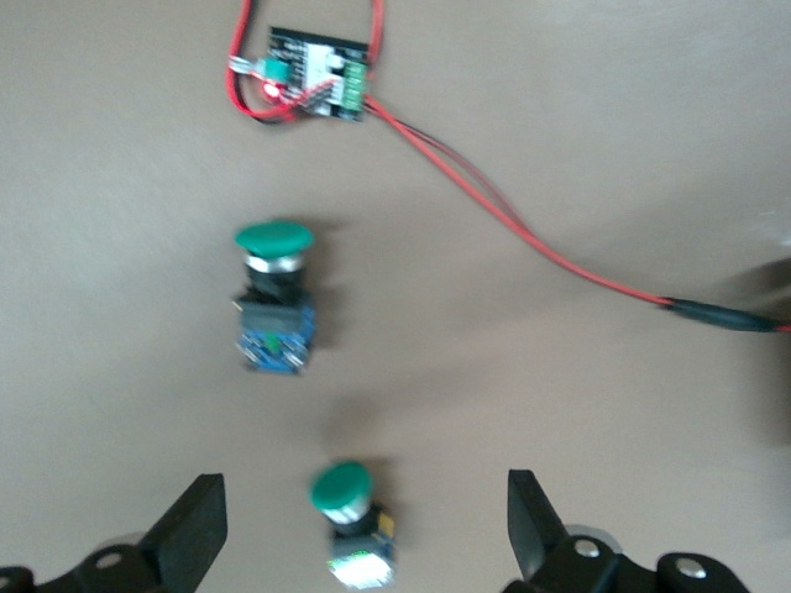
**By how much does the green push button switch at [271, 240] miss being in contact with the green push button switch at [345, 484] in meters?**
0.143 m

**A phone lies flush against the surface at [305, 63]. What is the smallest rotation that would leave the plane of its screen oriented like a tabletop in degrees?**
3 degrees

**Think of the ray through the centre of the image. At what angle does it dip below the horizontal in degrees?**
70 degrees

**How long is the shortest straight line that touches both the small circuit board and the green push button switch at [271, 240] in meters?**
0.056 m

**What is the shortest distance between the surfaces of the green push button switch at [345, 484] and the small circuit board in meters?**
0.206 m

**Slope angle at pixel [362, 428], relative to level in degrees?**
0 degrees

